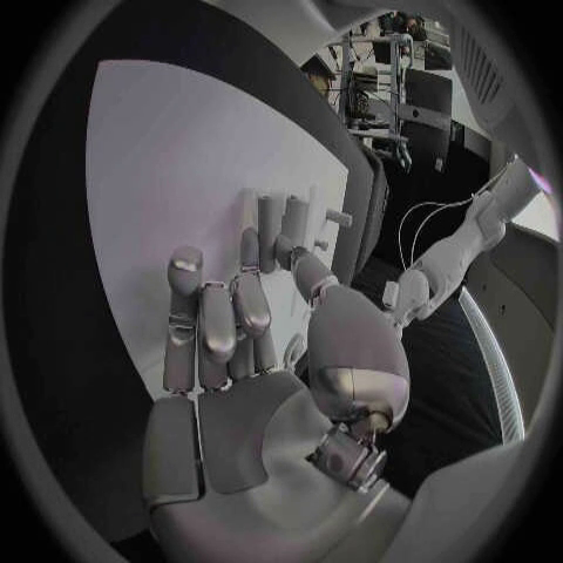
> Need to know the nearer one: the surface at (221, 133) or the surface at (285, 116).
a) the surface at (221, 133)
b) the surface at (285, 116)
a
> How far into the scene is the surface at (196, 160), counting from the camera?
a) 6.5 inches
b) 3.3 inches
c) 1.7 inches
b
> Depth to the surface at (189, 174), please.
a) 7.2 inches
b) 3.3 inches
b
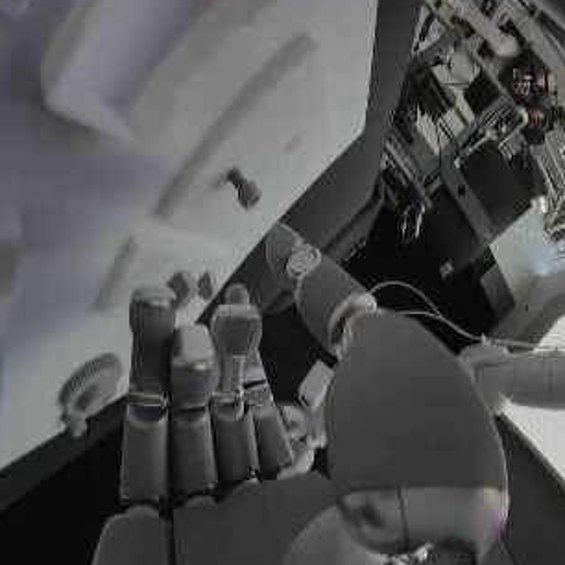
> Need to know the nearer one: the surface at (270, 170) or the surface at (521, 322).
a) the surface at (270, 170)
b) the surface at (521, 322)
a
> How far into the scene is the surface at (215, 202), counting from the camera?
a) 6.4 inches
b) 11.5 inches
a
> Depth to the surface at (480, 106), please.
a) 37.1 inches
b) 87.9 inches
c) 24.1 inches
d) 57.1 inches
a
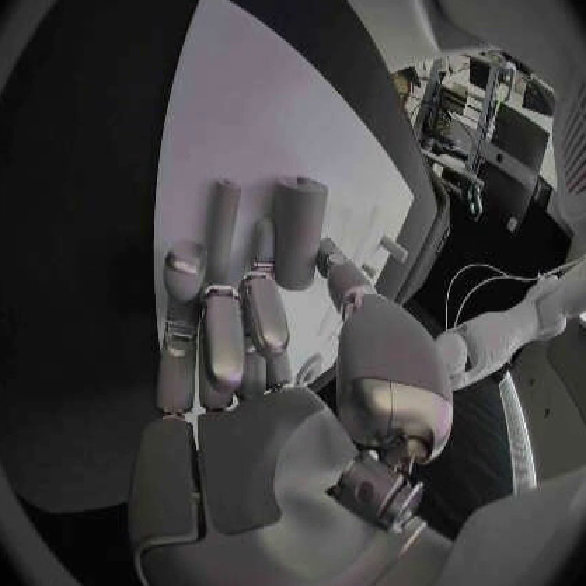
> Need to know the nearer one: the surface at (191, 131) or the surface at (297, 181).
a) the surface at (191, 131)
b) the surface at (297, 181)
a
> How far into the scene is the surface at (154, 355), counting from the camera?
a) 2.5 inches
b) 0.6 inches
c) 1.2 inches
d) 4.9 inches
d
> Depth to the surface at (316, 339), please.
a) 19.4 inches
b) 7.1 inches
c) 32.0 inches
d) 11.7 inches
d
